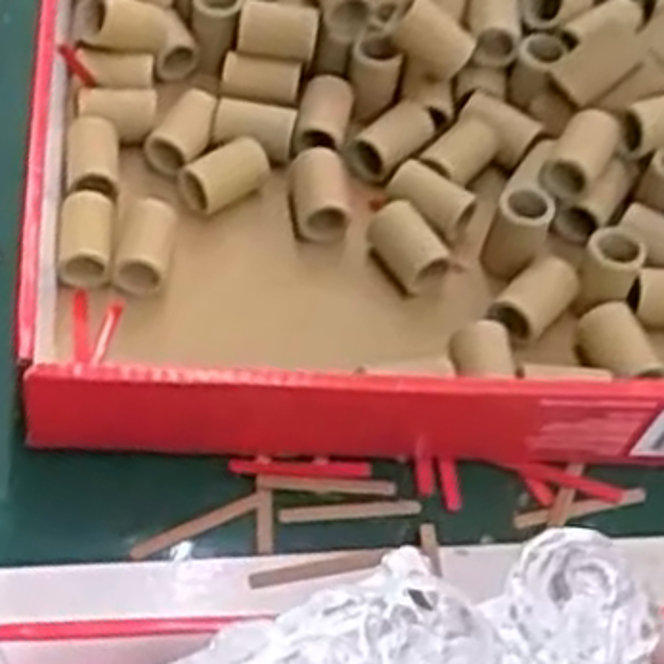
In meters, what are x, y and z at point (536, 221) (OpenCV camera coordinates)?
(0.060, -0.032, 0.397)

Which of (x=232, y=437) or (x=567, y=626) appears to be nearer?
(x=567, y=626)

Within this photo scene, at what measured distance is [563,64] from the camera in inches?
17.38

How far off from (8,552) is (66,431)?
3.7cm

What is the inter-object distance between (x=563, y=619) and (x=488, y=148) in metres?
0.25

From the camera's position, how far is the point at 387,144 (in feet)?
1.42

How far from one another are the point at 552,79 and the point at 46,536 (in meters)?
0.23

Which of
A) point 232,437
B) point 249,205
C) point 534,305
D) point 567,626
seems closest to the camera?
point 567,626

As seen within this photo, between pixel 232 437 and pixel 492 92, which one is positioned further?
pixel 492 92

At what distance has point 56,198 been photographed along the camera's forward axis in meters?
0.40

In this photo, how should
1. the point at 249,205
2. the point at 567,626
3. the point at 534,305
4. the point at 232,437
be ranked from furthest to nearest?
1. the point at 249,205
2. the point at 534,305
3. the point at 232,437
4. the point at 567,626

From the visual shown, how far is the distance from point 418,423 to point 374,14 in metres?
0.16

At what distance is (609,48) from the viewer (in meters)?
0.43

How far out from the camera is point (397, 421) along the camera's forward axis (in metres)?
0.35

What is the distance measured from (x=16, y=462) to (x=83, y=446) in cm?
2.0

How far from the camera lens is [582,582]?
0.702 feet

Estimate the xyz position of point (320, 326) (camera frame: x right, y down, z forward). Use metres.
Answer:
(-0.004, -0.001, 0.411)

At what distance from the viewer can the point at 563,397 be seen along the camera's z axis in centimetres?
34.4

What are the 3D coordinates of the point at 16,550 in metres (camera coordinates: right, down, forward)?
(-0.085, 0.059, 0.336)

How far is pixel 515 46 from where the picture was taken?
1.453 feet

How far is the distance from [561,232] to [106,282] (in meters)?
0.15

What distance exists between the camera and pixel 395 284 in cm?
40.7
